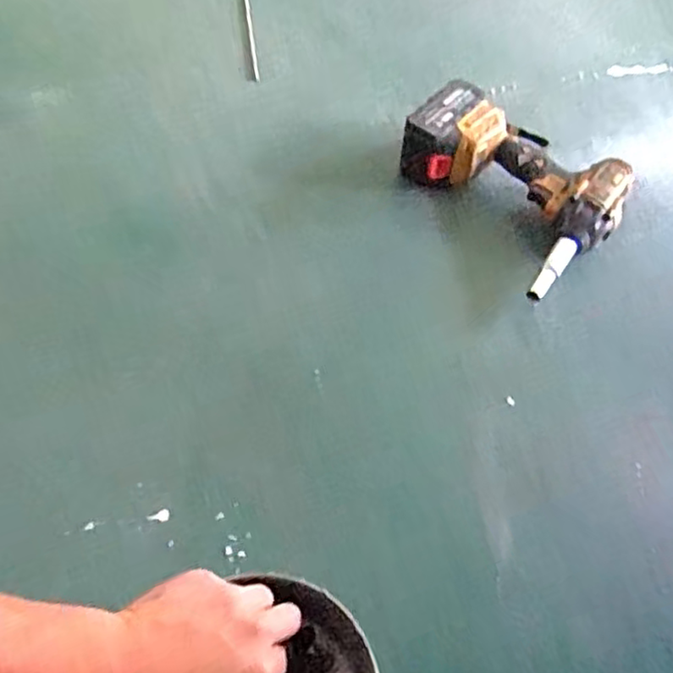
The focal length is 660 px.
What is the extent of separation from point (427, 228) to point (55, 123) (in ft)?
1.67

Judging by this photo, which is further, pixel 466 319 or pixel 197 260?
pixel 197 260

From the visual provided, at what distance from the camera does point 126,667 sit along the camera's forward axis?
34.0 cm

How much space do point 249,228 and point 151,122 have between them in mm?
214

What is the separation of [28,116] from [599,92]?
2.488 feet

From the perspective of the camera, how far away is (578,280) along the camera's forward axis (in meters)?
0.67

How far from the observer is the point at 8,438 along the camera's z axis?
62.1 cm

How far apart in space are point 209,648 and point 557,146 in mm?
715

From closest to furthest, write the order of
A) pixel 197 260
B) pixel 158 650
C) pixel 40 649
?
pixel 40 649
pixel 158 650
pixel 197 260

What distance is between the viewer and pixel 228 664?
362 millimetres

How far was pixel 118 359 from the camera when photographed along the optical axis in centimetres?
69.1

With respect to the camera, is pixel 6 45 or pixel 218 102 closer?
pixel 218 102

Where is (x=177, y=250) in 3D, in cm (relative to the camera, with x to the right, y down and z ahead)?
(-18.5, -9.9, 77.2)

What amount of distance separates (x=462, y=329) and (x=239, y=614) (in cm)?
37.0

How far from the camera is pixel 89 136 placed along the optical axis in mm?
849

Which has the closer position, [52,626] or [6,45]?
[52,626]

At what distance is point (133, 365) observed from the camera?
2.234 feet

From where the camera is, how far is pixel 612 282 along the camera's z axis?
67.9 centimetres

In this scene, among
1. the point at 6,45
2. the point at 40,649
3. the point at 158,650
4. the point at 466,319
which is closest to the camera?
the point at 40,649

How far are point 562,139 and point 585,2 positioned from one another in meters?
0.36

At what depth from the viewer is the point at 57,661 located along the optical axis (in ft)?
1.05

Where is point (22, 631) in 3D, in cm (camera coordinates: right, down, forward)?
(-15.2, 14.3, 32.0)

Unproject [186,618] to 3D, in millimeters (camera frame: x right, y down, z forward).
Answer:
(-83, 157, 367)
